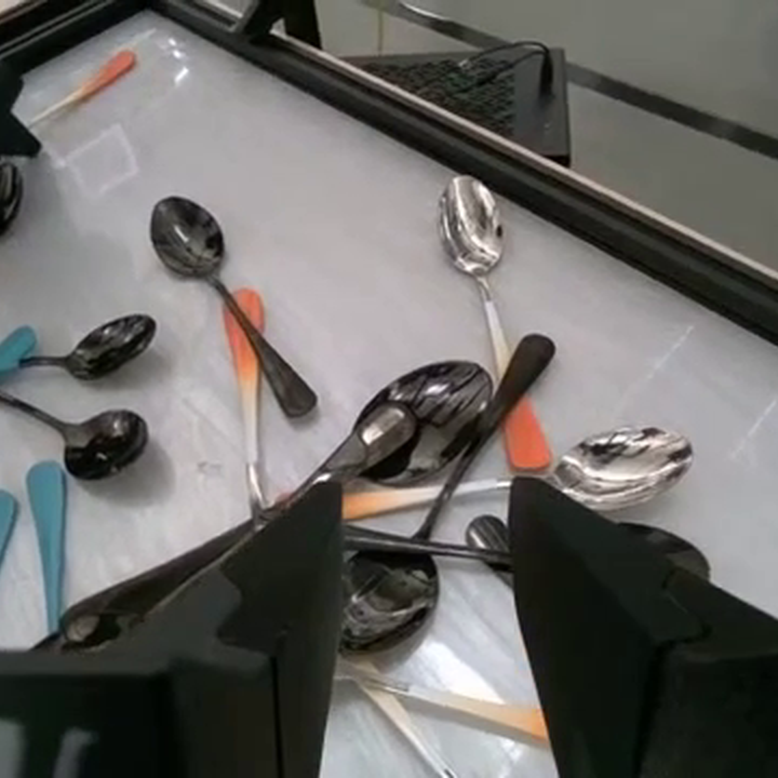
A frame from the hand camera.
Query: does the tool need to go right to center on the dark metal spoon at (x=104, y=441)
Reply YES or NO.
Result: NO.
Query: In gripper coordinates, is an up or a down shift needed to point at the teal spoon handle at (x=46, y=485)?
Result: Down.
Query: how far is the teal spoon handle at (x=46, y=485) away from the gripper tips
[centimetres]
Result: Approximately 26.5 centimetres.
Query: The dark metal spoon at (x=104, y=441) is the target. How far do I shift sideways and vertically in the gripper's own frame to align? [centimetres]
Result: 12.1 centimetres left and 7.6 centimetres down.
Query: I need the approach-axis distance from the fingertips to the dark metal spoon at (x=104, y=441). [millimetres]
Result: Approximately 194 millimetres.
